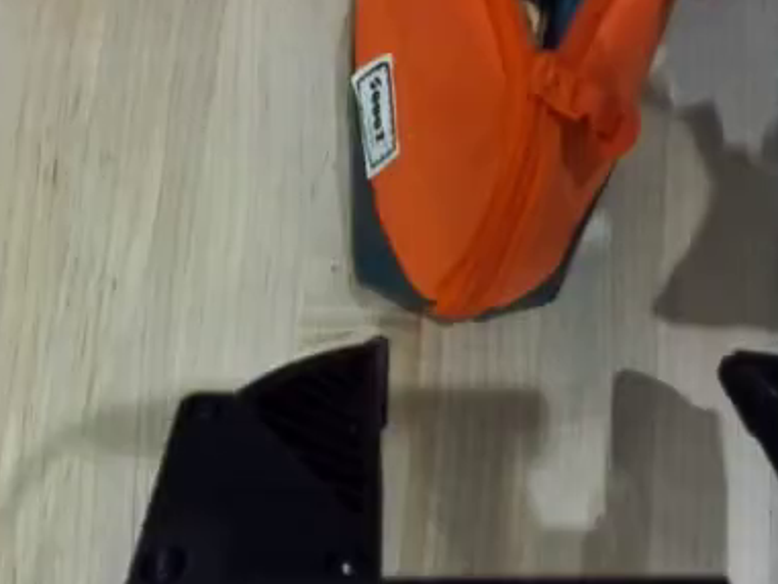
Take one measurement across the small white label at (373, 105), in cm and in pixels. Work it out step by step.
Real span ≈ 3.7 cm
Endpoints: (372, 62), (377, 173)
Span in the image = √((377 − 372)² + (173 − 62)²) = 111 px
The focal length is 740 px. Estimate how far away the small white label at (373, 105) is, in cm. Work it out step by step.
Distance from the camera = focal length × real span / span in the image = 740 × 3.7 / 111 = 24.7 cm
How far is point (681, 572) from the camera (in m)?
0.275
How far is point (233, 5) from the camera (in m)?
0.303
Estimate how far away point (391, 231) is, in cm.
25.3
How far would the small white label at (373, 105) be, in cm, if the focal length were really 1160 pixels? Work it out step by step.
Distance from the camera = focal length × real span / span in the image = 1160 × 3.7 / 111 = 38.7 cm
